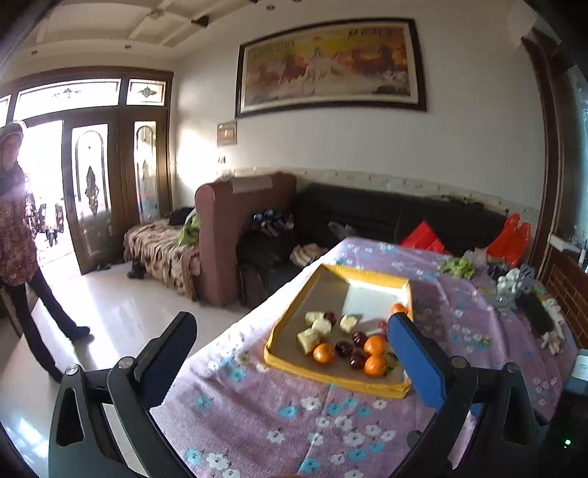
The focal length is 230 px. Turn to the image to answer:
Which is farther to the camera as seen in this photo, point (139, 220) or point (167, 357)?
point (139, 220)

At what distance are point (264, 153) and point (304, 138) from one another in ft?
1.528

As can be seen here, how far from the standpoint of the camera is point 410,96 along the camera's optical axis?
51.49 inches

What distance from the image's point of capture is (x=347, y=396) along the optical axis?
0.863ft

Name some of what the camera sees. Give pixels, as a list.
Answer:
- person (18, 235)

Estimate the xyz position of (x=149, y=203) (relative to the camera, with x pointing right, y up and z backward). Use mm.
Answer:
(-1983, 605, -2628)

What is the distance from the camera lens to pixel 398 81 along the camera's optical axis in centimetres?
130.2

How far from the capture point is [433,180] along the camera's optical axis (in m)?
1.476

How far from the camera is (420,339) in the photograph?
0.079 metres

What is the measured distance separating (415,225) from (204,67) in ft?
9.924

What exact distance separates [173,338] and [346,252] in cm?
69.4

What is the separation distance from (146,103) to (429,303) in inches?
139.03

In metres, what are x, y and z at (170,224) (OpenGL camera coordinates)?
(-1.347, 0.252, -2.225)

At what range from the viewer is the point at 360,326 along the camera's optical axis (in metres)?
0.401

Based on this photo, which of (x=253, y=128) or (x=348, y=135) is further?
(x=253, y=128)

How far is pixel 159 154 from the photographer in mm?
2566

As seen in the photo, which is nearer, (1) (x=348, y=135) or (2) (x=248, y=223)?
(2) (x=248, y=223)

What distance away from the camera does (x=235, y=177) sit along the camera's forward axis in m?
1.394
